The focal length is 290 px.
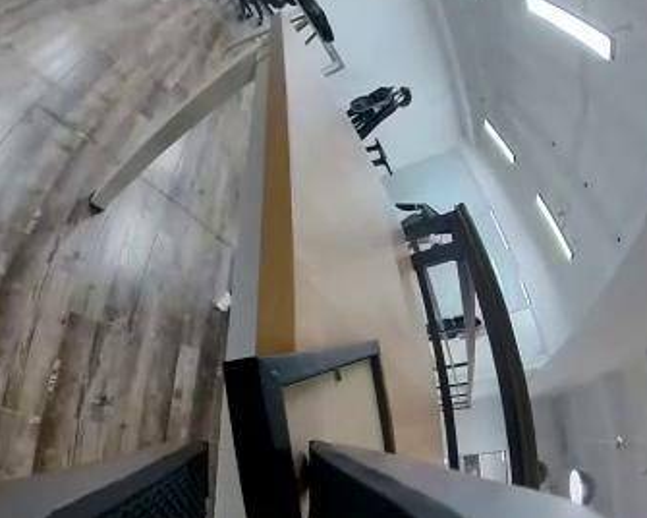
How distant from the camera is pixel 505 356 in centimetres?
84.5

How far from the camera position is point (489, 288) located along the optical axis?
964 mm

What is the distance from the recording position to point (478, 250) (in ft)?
3.42

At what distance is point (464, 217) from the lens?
3.642 feet

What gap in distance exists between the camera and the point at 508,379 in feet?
2.65

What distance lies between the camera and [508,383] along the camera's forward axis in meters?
0.80

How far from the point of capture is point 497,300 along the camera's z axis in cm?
93.4
